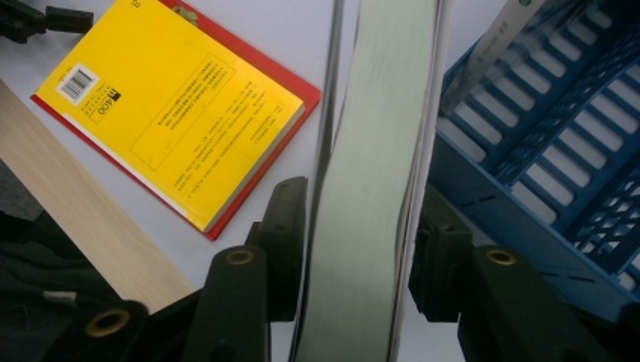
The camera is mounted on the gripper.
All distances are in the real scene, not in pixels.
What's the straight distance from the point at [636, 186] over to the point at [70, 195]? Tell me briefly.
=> 522 mm
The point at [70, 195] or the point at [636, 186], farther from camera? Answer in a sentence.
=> The point at [70, 195] is the farther one.
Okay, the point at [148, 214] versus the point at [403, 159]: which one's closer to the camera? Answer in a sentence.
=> It looks like the point at [403, 159] is nearer.
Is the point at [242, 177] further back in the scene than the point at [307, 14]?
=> No.
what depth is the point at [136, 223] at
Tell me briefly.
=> Looks like 316 mm.
